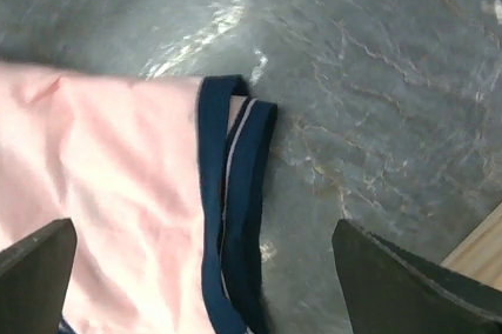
By how much, and which way, is the underwear at pixel <153, 164> off to the side of the gripper?
[a] right: 26 mm
[b] left: 26 mm
=> b
